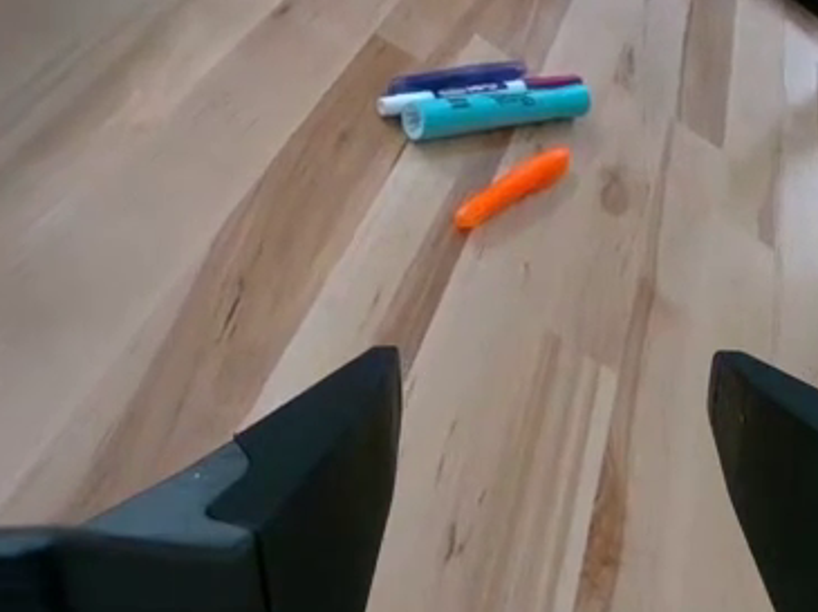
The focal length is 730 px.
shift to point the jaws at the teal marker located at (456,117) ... left: 3 centimetres and up: 0 centimetres
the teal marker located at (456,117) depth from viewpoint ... 35 centimetres
